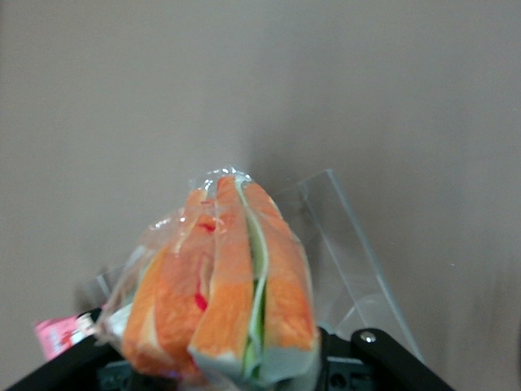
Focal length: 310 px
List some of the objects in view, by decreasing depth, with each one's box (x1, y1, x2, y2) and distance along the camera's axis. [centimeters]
- clear plastic container: [85, 169, 422, 360], 32.7 cm
- pink snack packet: [34, 313, 94, 361], 26.8 cm

